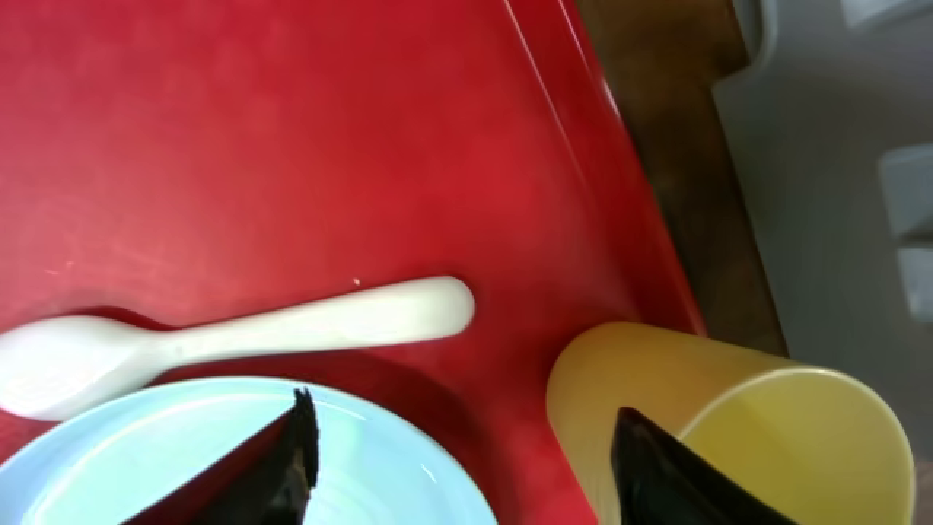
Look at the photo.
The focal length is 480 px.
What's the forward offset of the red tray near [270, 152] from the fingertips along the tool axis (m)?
0.086
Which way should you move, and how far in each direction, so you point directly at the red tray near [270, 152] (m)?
0.065 to the left and 0.037 up
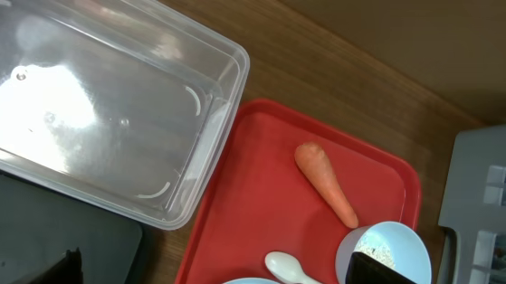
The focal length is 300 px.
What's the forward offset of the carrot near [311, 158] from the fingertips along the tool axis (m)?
0.256
